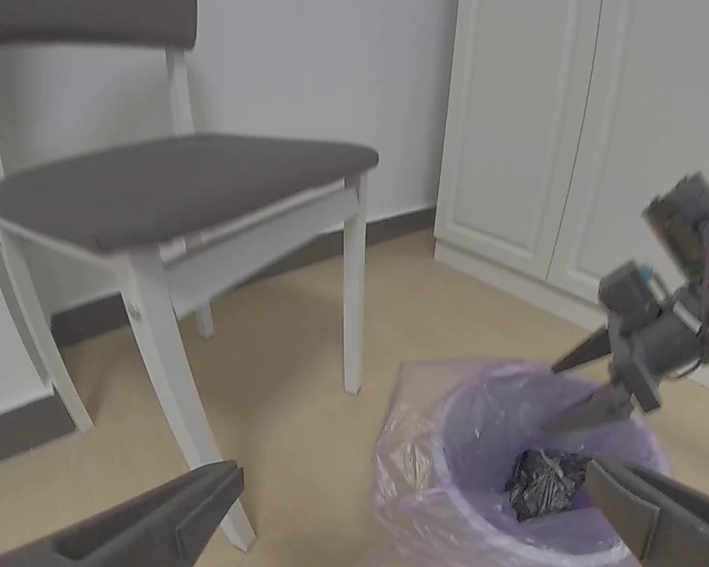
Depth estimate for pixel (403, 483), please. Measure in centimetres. About 28.3 cm from the camera.
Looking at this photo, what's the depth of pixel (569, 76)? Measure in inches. 27.3 in, roughly.
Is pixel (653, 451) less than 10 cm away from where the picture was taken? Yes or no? no
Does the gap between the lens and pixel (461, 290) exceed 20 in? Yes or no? yes
